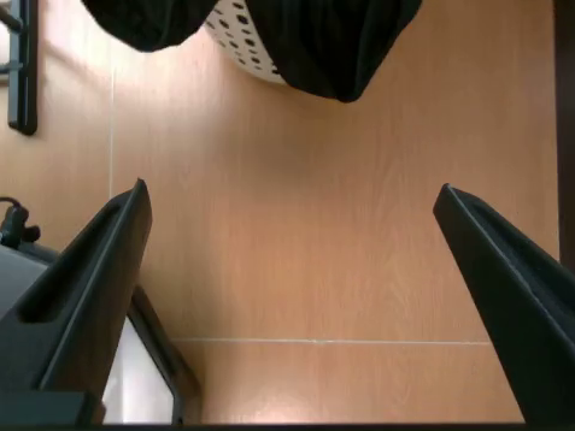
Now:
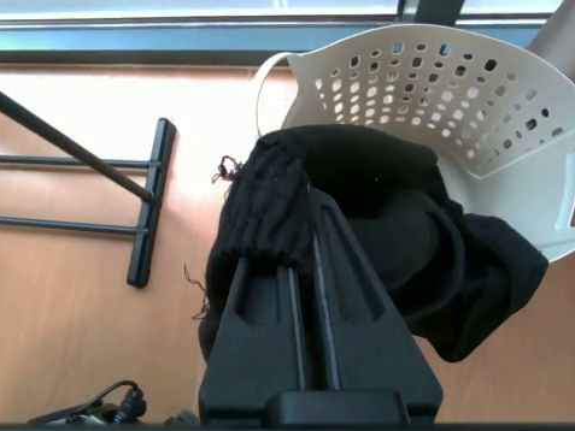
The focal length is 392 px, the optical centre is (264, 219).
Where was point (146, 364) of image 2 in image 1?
[49, 212]
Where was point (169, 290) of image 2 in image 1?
[61, 131]
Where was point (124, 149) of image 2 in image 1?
out of view
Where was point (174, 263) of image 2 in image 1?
[65, 101]
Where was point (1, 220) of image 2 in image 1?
out of view
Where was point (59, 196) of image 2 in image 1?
out of view
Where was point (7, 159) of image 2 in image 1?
out of view
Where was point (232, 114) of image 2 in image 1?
out of view
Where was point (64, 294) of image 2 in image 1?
out of view
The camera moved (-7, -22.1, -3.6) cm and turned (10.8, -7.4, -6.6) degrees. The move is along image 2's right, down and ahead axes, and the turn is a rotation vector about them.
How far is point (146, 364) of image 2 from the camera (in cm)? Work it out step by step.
Match in image 1: (49, 212)
Lens distortion: small
Corrected for the turn = (49, 212) rotated by (-10.8, 7.4, 6.6) degrees = (107, 264)
Shift in y = 264 − 364 = -100 px
Pixels from centre = 264 − 219 = 45 px
Depth = (focal length × move down − pixels from centre × move ahead) / shift = (392 × (-22.1) − 45 × (-3.6)) / (-100) = (-8663.2 − (-162)) / (-100) = -8501.2 / (-100) = 85.0 cm
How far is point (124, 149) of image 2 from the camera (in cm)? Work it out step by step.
Match in image 1: out of view, so can't triangulate
Depth ≈ 97.5 cm
